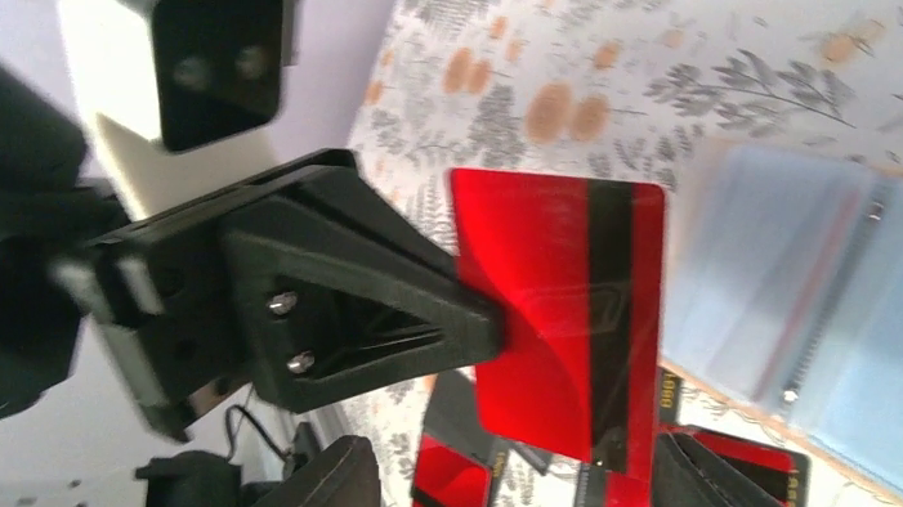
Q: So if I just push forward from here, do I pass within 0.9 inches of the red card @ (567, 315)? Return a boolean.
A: true
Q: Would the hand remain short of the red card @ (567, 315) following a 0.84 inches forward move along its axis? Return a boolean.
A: true
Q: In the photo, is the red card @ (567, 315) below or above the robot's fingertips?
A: above
